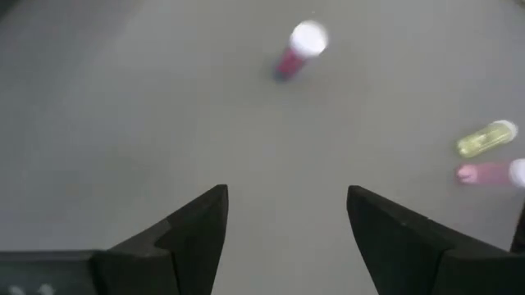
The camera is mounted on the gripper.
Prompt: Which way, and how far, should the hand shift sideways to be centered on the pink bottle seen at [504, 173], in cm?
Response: Right by 22.0cm.

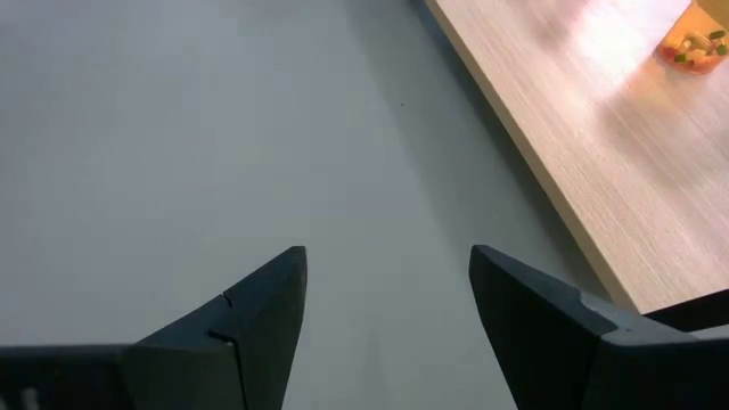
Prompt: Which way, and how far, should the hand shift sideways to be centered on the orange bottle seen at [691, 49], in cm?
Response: Right by 21.0cm.

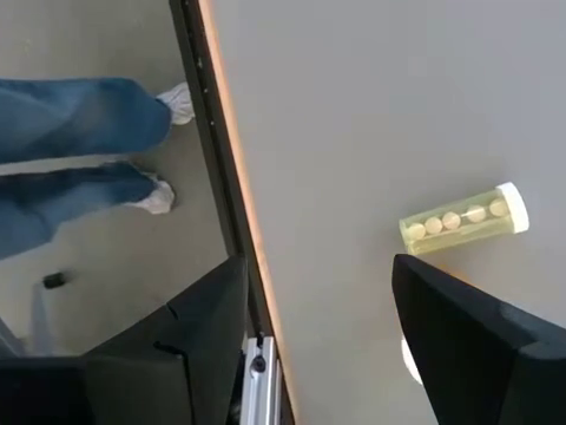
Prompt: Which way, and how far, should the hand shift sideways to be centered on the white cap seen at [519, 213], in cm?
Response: Right by 10.6cm.

